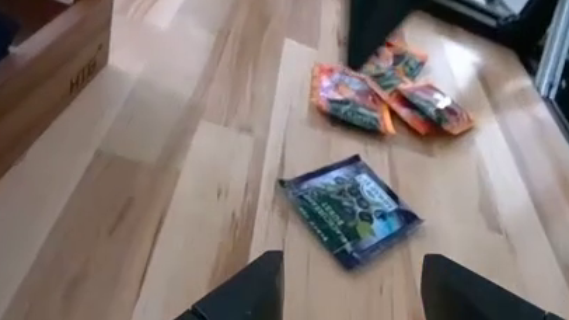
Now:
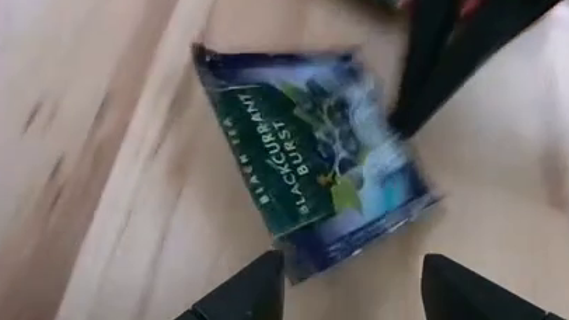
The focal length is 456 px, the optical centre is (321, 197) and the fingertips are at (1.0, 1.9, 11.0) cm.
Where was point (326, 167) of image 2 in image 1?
[351, 218]
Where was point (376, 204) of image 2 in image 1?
[383, 230]
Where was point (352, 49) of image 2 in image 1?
[356, 156]
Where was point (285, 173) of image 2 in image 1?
[332, 225]
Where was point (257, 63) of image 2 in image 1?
[309, 178]
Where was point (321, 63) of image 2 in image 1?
[341, 167]
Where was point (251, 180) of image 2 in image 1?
[317, 231]
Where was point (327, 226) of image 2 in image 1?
[357, 245]
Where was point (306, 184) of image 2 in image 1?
[343, 228]
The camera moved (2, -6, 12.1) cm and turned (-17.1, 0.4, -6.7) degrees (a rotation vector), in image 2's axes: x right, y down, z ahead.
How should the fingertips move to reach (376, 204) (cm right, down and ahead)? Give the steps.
Same point in image 1: (383, 230)
Lens distortion: small
Without the rotation = (383, 230) rotated by (17.1, -0.4, 6.7) degrees = (385, 100)
Parallax in y = 100 - 204 = -104 px
Pixels from centre = 100 - 197 = -97 px
Depth = (focal length * move down - pixels from centre * move ahead) / parallax = (456 * (-6) - (-97) * 12.1) / (-104) = (-2736 - (-1173.7)) / (-104) = -1562.3 / (-104) = 15.0 cm
Right of the camera = (x - centre x) * depth / focal length = (376 - 321) * 15.0 / 456 = 1.8 cm
Down from the camera = (y - centre y) * depth / focal length = (204 - 197) * 15.0 / 456 = 0.2 cm
Offset = (right, down, depth) - fingertips = (1.8, 0.2, 15.0) - (1.0, 1.9, 11.0) = (0.8, -1.7, 4.0) cm
Between the fingers? no
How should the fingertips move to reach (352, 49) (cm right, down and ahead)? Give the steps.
Same point in image 1: (356, 156)
Lens distortion: small
Without the rotation = (356, 156) rotated by (17.1, -0.4, 6.7) degrees = (369, 16)
Parallax in y = 16 - 49 = -33 px
Pixels from centre = 16 - 197 = -181 px
Depth = (focal length * move down - pixels from centre * move ahead) / parallax = (456 * (-6) - (-181) * 12.1) / (-33) = (-2736 - (-2190.1)) / (-33) = -545.9 / (-33) = 16.5 cm
Right of the camera = (x - centre x) * depth / focal length = (352 - 321) * 16.5 / 456 = 1.1 cm
Down from the camera = (y - centre y) * depth / focal length = (49 - 197) * 16.5 / 456 = -5.4 cm
Offset = (right, down, depth) - fingertips = (1.1, -5.4, 16.5) - (1.0, 1.9, 11.0) = (0.1, -7.3, 5.5) cm
Between the fingers? no
